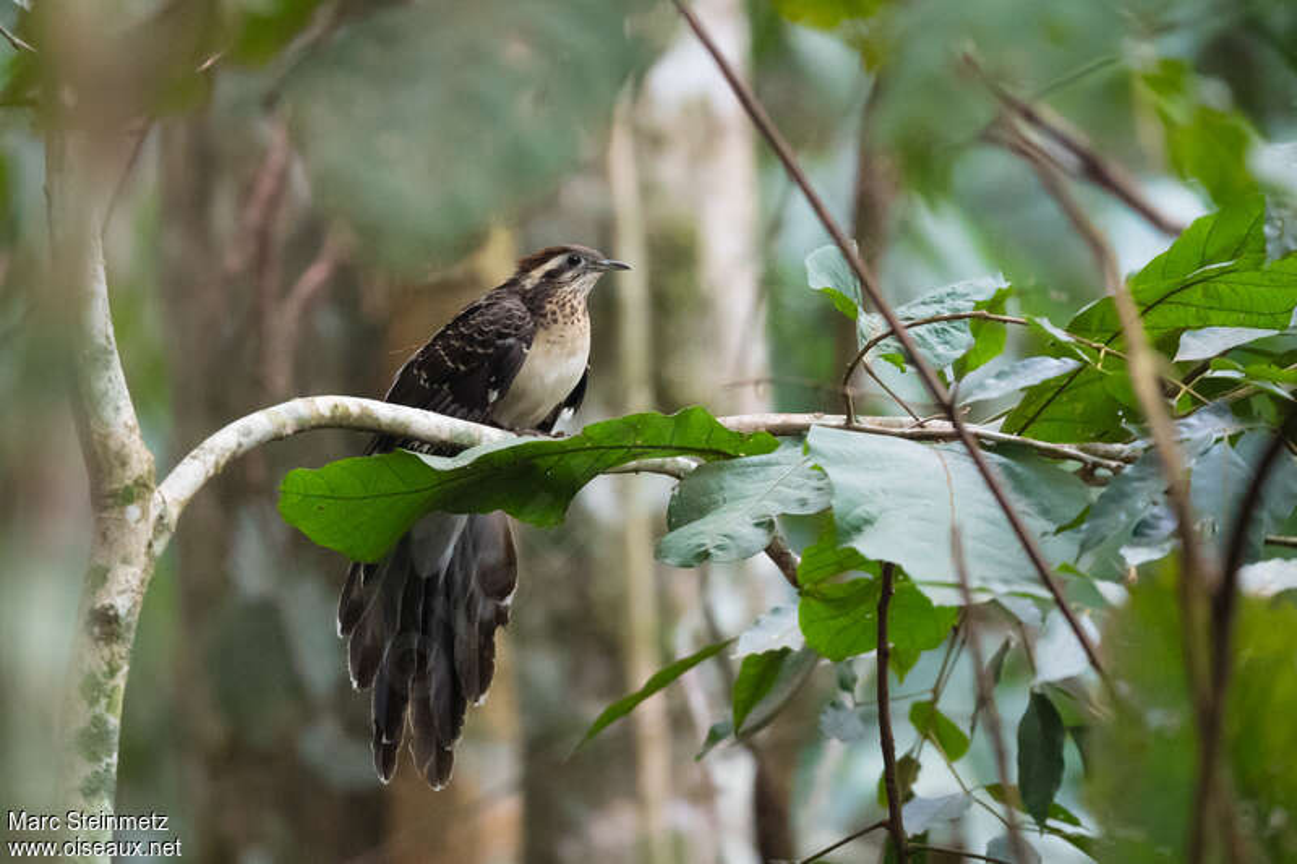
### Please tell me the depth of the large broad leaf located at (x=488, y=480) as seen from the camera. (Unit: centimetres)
Around 84.8 centimetres.

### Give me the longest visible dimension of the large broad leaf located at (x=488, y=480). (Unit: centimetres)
Around 20.8 centimetres.

